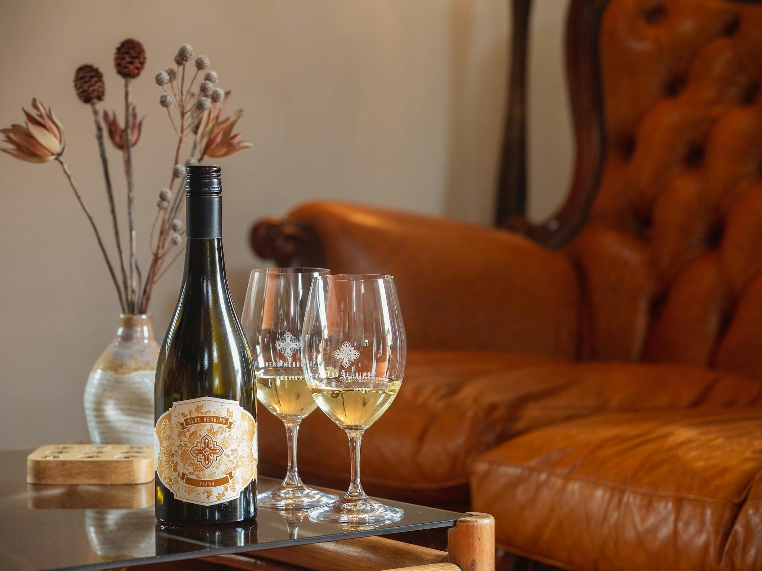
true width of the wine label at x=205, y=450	0.09 m
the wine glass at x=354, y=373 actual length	0.21 m
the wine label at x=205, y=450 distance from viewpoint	1.09 m
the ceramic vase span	0.14 m
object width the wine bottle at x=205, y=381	0.08 m
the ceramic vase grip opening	0.07 m
